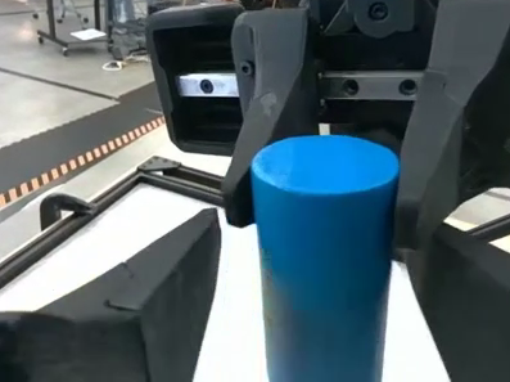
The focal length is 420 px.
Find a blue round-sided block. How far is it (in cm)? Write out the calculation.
Location: (325, 176)
Opposite edges: (261, 258), (389, 258)
Size in pixels = 389 − 261 = 128 px
Physical size ≈ 2.7 cm
Depth = focal length × physical size / size in pixels = 420 × 2.7 / 128 = 8.9 cm
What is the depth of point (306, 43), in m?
0.132
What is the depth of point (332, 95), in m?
0.153
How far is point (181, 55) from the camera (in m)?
0.172
